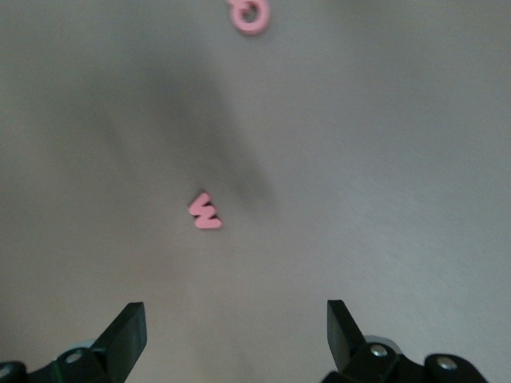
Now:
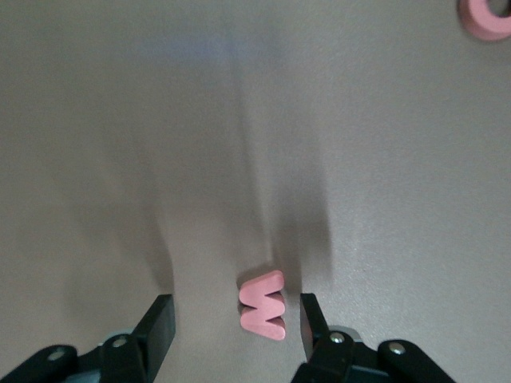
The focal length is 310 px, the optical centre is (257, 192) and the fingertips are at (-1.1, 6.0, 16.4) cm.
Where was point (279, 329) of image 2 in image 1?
[217, 222]
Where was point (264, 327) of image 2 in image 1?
[209, 223]
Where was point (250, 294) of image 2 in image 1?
[195, 209]
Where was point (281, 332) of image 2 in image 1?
[218, 223]
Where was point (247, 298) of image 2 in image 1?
[194, 211]
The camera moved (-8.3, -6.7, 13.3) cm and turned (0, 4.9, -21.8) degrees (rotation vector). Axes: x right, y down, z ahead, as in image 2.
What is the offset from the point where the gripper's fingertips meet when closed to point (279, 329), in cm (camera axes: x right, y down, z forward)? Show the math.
Same point in image 1: (217, 222)
Lens distortion: small
Corrected for the turn = (217, 222) rotated by (0, -4.9, 21.8) degrees = (182, 200)
Disparity in y = 200 - 329 = -129 px
Pixels from centre = 200 - 192 = 8 px
Depth = (focal length · move down - pixels from centre · move ahead) / disparity = (310 · (-6.7) - 8 · 13.3) / (-129) = (-2077 - 106.4) / (-129) = -2183.4 / (-129) = 16.9 cm
Right of the camera = (x - centre x) · depth / focal length = (279 - 257) · 16.9 / 310 = 1.2 cm
Down from the camera = (y - centre y) · depth / focal length = (329 - 192) · 16.9 / 310 = 7.5 cm
Offset = (right, down, depth) - fingertips = (1.2, 7.5, 16.9) - (-1.1, 6.0, 16.4) = (2.3, 1.5, 0.5) cm
Between the fingers? maybe
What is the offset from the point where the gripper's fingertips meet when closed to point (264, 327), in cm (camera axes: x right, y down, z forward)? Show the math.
Same point in image 1: (209, 223)
Lens distortion: small
Corrected for the turn = (209, 223) rotated by (0, -4.9, 21.8) degrees = (174, 198)
Disparity in y = 198 - 327 = -129 px
Pixels from centre = 198 - 192 = 6 px
Depth = (focal length · move down - pixels from centre · move ahead) / disparity = (310 · (-6.7) - 6 · 13.3) / (-129) = (-2077 - 79.8) / (-129) = -2156.8 / (-129) = 16.7 cm
Right of the camera = (x - centre x) · depth / focal length = (264 - 257) · 16.7 / 310 = 0.4 cm
Down from the camera = (y - centre y) · depth / focal length = (327 - 192) · 16.7 / 310 = 7.3 cm
Offset = (right, down, depth) - fingertips = (0.4, 7.3, 16.7) - (-1.1, 6.0, 16.4) = (1.5, 1.3, 0.3) cm
Between the fingers? maybe
